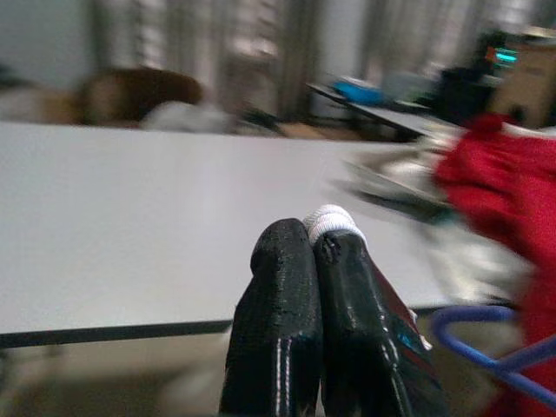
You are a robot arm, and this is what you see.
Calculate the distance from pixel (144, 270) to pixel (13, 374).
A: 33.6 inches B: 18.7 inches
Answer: A
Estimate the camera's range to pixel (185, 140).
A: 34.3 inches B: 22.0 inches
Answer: A
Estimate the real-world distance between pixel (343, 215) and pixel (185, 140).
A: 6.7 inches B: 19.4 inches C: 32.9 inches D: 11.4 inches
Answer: C
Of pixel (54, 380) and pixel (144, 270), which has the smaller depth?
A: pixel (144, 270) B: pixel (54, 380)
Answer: A
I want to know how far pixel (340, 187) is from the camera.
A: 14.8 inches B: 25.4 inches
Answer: B
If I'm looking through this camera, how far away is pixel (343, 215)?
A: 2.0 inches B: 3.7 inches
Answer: B
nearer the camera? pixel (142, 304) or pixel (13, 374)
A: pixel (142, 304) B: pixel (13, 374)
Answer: A
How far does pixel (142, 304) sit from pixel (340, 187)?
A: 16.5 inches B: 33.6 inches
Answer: A
